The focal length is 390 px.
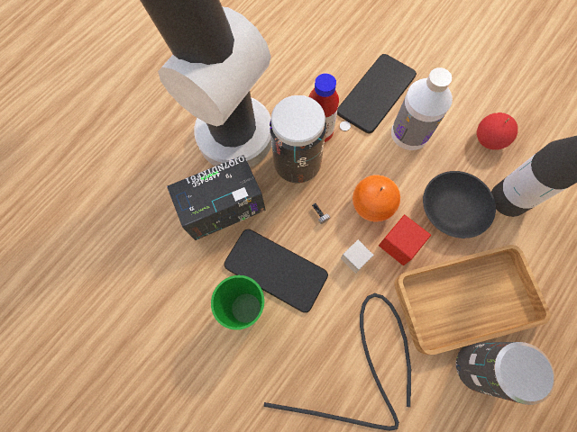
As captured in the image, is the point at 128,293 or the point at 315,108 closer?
the point at 315,108

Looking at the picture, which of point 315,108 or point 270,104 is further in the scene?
point 270,104

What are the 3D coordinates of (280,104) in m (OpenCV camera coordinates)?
(-0.010, -0.151, 0.533)

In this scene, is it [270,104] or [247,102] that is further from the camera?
[270,104]

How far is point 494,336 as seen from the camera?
0.539 metres

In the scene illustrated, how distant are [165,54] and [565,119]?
28.35 inches

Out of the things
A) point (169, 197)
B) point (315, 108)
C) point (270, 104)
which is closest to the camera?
point (315, 108)

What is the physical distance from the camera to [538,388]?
1.417 ft

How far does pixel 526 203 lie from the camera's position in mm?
568

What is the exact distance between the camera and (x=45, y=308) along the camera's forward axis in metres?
0.589

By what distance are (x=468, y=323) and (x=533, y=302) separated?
10.0 cm

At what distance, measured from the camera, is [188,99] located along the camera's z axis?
19.66 inches

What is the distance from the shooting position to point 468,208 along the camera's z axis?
62.2 cm

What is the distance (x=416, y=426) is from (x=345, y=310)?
0.176 meters

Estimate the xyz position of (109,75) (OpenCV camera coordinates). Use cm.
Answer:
(-32.8, -25.8, 71.9)

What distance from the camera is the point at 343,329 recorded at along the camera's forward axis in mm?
572

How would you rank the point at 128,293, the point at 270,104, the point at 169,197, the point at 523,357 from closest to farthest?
the point at 523,357, the point at 128,293, the point at 169,197, the point at 270,104

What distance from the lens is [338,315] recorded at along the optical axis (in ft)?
1.898

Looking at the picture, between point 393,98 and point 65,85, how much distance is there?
0.590 metres

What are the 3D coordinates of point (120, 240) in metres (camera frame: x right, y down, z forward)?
(-0.266, 0.039, 0.620)

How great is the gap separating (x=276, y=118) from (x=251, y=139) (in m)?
0.115

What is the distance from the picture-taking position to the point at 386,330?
571 millimetres

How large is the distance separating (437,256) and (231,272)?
318 millimetres
